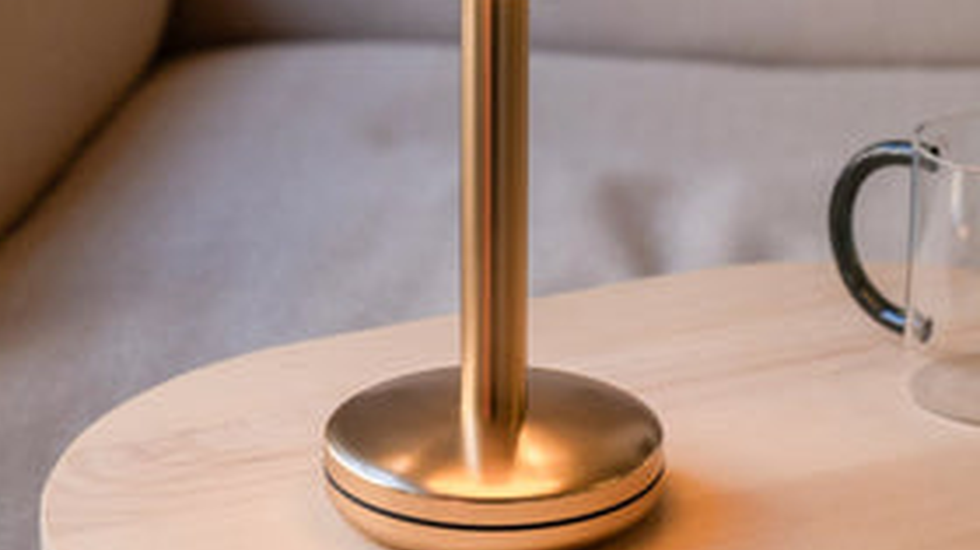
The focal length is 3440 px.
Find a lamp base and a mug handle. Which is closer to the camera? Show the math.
Lamp base: at (491, 467), depth ≈ 117.7 cm
Mug handle: at (845, 229), depth ≈ 133.1 cm
Depths: 117.7 < 133.1
Closer: lamp base
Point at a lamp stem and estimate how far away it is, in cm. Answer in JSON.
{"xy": [495, 208], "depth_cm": 118.5}
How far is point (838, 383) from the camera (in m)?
1.298
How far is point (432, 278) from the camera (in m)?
1.677
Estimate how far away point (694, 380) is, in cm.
130.0
